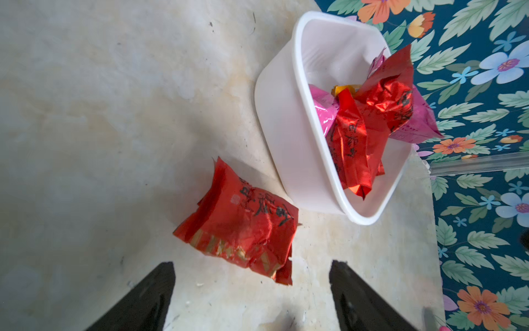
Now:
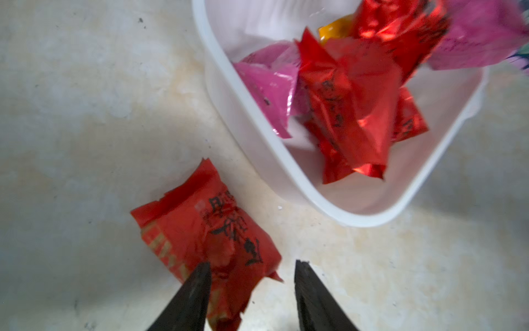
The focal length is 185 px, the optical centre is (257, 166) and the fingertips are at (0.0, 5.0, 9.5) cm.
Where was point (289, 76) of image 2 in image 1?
[330, 111]
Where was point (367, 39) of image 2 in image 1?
[370, 106]
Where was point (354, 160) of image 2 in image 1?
[353, 181]
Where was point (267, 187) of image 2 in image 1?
[280, 189]
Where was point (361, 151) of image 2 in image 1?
[360, 176]
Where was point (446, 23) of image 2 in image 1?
[410, 114]
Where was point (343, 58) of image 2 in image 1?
[360, 112]
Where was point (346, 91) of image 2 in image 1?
[362, 135]
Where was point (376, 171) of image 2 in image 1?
[361, 192]
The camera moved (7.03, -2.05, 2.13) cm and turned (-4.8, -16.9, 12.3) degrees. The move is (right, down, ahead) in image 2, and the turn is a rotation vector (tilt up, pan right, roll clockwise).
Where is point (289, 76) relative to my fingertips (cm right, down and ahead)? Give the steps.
In image 1: (330, 111)
Lens distortion: small
With the camera's turn undone = (330, 111) rotated by (4.8, 16.9, -12.3) degrees = (388, 58)
Shift in x = 388 - 289 = 99 px
Pixels from centre = 388 - 257 = 131 px
Depth = (focal length * move right - pixels from centre * move ahead) / shift = (185 * 7.03 - 131 * 2.13) / 99 = (1300.55 - 279.03) / 99 = 1021.52 / 99 = 10.3 cm
Right of the camera ~ 1.8 cm
Down from the camera ~ -4.7 cm
From the fingertips = (right, down, depth) - fingertips = (1.8, -4.7, 10.3) - (0.0, 5.0, 9.5) = (1.8, -9.7, 0.8) cm
Between the fingers? no
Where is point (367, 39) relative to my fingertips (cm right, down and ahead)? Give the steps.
In image 1: (370, 106)
Lens distortion: small
With the camera's turn undone = (370, 106) rotated by (4.8, 16.9, -12.3) degrees = (447, 31)
Shift in x = 447 - 367 = 80 px
Pixels from centre = 447 - 257 = 190 px
Depth = (focal length * move right - pixels from centre * move ahead) / shift = (185 * 7.03 - 190 * 2.13) / 80 = (1300.55 - 404.7) / 80 = 895.85 / 80 = 11.2 cm
Right of the camera ~ 6.7 cm
Down from the camera ~ -7.2 cm
From the fingertips = (right, down, depth) - fingertips = (6.7, -7.2, 11.2) - (0.0, 5.0, 9.5) = (6.7, -12.2, 1.7) cm
Between the fingers? no
